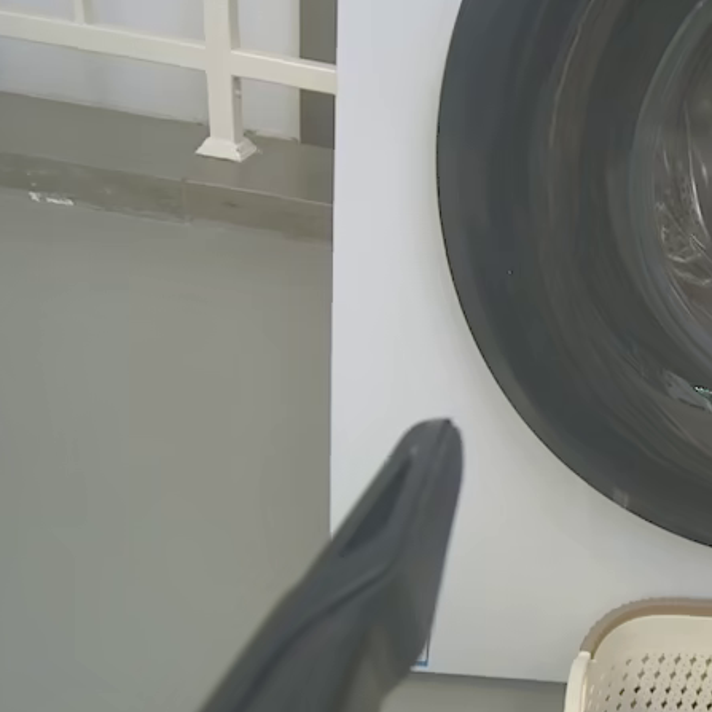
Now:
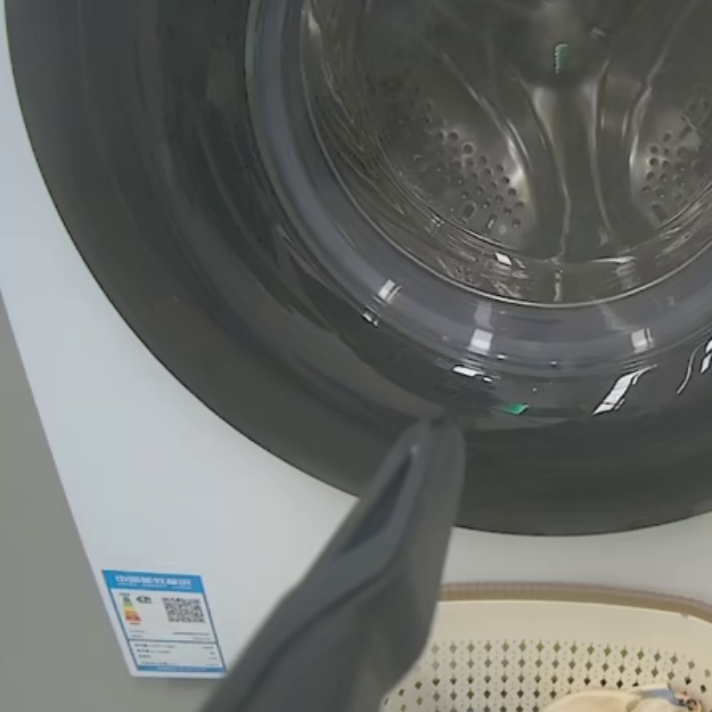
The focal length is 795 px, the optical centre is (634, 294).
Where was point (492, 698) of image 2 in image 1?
[683, 709]
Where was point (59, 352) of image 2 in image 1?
[366, 353]
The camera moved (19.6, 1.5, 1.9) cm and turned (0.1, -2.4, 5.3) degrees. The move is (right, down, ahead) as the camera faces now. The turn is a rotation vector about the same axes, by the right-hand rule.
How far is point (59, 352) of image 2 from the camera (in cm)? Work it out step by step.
In image 1: (366, 353)
Lens distortion: too large to triangulate
Depth ~ 44.4 cm
